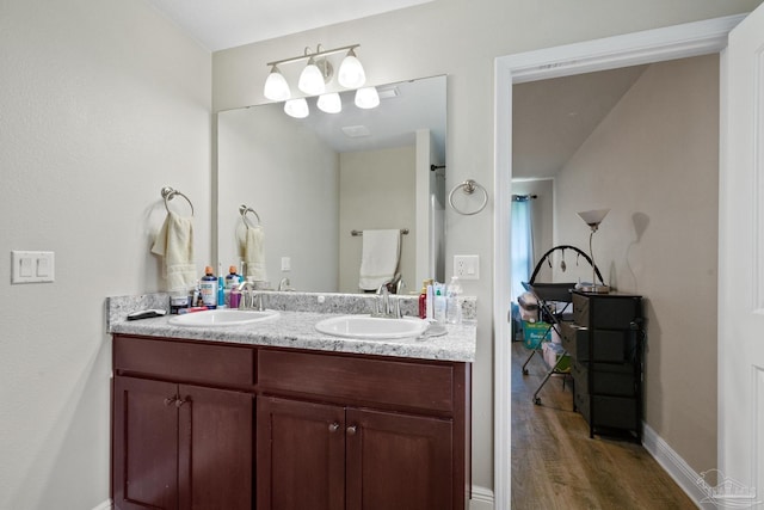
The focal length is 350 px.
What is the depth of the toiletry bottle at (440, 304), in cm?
147.6
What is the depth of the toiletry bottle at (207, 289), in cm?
179.2
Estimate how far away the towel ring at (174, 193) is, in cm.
173.7
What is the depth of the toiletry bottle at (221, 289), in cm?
186.9
